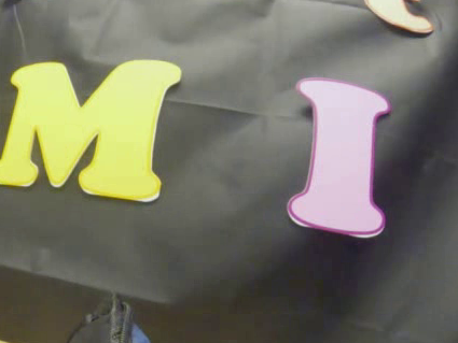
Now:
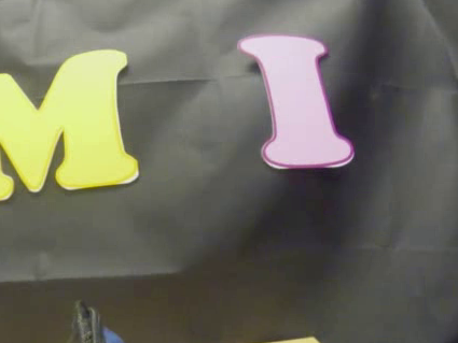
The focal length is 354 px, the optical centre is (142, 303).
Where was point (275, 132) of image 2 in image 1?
[308, 186]
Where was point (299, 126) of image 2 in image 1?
[334, 184]
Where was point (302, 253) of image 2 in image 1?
[297, 314]
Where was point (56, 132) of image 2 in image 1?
[91, 133]
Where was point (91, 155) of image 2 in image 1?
[118, 164]
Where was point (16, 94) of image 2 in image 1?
[65, 86]
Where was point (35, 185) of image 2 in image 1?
[57, 180]
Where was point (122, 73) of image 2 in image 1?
[172, 89]
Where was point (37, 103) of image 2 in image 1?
[82, 100]
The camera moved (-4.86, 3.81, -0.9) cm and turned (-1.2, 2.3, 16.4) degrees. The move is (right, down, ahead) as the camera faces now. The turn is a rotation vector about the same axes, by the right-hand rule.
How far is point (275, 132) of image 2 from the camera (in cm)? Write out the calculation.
In image 1: (308, 186)
Lens distortion: too large to triangulate
Depth ≈ 48.7 cm
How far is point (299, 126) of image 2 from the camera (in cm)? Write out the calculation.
In image 1: (334, 184)
Lens distortion: too large to triangulate
Depth ≈ 47.2 cm
